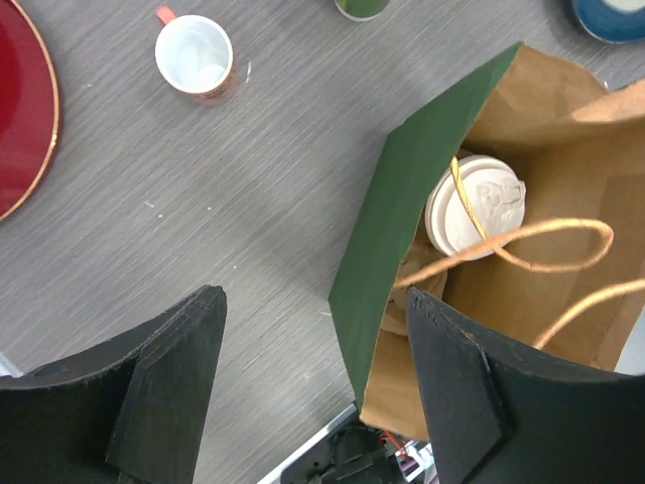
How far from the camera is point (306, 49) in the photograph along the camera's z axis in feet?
1.457

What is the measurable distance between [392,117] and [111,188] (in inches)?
12.99

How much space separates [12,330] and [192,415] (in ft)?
1.538

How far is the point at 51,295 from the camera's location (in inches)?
17.70

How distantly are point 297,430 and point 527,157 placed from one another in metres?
0.392

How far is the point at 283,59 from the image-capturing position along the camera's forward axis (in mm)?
443

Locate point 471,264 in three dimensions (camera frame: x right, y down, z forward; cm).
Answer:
(14.5, 2.0, 38.7)

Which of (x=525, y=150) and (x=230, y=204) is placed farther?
(x=230, y=204)

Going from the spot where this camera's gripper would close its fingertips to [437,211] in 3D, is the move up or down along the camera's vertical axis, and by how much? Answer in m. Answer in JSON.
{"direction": "up", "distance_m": 0.045}

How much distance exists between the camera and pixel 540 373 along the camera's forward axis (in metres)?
0.067

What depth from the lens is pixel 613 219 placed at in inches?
9.49

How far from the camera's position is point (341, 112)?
0.452 m

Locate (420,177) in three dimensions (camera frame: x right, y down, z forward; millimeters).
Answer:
(56, -38, 229)

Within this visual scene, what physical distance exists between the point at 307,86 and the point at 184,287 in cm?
27.0

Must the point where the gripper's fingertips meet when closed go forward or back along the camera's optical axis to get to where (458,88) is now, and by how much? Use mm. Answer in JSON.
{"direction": "forward", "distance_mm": 93}

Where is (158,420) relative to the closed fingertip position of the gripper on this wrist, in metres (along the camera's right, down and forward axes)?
(-0.033, 0.021, -0.062)

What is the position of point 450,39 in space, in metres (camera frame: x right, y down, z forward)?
(0.147, -0.236, 0.452)

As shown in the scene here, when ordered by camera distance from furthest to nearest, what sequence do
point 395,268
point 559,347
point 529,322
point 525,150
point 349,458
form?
point 349,458 > point 525,150 > point 529,322 > point 559,347 > point 395,268

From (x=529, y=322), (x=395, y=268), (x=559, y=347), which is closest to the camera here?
(x=395, y=268)

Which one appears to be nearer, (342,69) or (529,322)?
(529,322)

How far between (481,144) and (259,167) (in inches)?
9.30

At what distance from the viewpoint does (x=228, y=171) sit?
450 mm

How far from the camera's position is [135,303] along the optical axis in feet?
1.495

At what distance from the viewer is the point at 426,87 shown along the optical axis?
1.493 feet

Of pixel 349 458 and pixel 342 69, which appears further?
pixel 342 69

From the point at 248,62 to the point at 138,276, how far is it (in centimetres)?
27.4

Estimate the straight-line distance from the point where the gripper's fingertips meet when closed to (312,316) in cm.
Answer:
32.7
